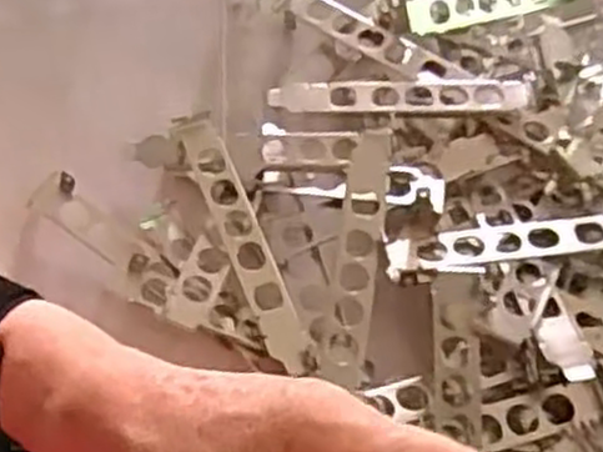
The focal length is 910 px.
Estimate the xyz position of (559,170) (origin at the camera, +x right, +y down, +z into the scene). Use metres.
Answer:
(0.114, -0.025, 0.426)

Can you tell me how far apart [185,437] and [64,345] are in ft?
0.180

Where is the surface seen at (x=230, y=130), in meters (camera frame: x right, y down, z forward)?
(-0.034, -0.045, 0.423)

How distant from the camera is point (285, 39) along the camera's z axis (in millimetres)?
459

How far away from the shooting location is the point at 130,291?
37.6 centimetres

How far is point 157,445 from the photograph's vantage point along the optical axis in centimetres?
26.5

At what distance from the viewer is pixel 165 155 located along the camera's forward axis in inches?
16.10

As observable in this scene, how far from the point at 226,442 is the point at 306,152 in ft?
0.598

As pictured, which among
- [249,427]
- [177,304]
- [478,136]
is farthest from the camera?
[478,136]

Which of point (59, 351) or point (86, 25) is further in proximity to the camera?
point (86, 25)

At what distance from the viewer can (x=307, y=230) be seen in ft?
1.320

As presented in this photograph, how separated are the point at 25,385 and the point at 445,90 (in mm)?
244

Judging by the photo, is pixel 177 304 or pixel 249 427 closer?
pixel 249 427

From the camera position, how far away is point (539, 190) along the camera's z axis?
43.0 centimetres

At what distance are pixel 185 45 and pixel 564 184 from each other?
189 millimetres

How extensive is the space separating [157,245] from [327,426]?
0.509ft

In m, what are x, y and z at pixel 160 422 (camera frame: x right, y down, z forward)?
(-0.043, 0.060, 0.270)

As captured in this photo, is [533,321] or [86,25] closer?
[533,321]

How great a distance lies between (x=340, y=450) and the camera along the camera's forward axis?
0.266m

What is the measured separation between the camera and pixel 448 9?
45.2 centimetres

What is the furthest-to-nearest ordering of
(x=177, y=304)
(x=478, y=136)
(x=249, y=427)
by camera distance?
(x=478, y=136) > (x=177, y=304) > (x=249, y=427)

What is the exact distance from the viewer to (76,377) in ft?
0.922

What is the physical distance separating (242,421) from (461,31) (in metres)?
0.262
